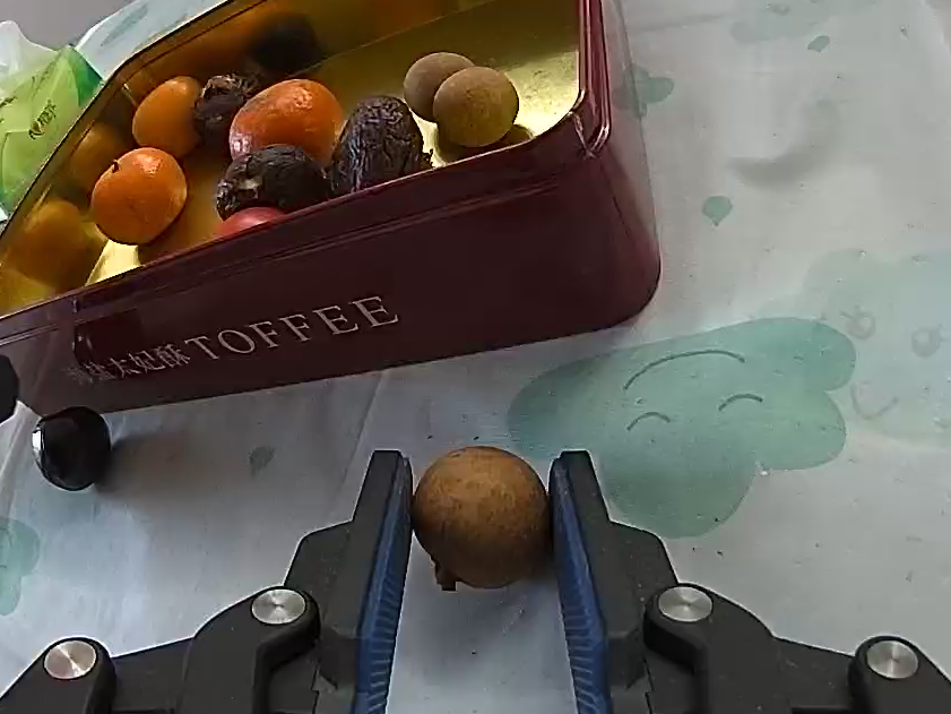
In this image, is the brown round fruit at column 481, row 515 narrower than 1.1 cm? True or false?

false

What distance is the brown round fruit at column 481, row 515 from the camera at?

10.9 cm

